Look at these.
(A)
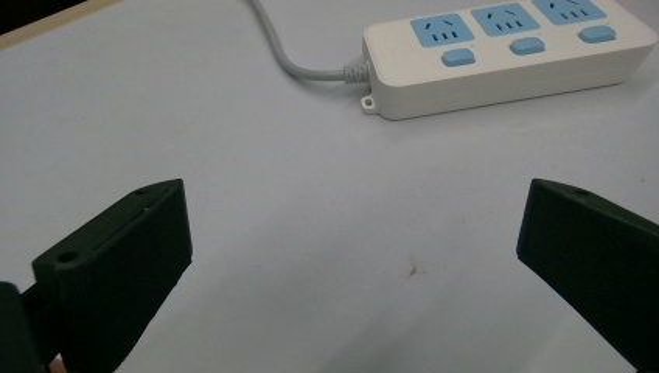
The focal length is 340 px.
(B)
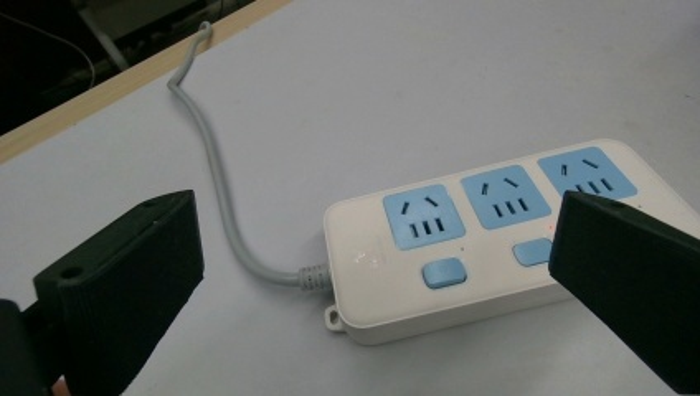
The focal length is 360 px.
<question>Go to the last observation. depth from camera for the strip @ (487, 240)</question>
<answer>6.5 inches.</answer>
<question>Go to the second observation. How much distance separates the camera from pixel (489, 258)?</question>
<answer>6.3 inches.</answer>
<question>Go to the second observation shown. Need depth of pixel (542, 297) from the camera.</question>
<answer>6.3 inches.</answer>
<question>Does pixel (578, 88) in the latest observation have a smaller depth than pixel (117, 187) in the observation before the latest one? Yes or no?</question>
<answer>No.</answer>
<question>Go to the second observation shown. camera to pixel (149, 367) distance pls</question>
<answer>7.4 inches.</answer>
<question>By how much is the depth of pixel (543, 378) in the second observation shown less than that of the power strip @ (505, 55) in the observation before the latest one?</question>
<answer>1.9 inches.</answer>
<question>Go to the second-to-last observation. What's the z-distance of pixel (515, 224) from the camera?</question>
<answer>6.7 inches.</answer>
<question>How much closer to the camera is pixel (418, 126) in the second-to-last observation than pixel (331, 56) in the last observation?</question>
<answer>4.6 inches.</answer>
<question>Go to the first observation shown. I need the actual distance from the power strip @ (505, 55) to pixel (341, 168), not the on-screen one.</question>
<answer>4.7 inches.</answer>
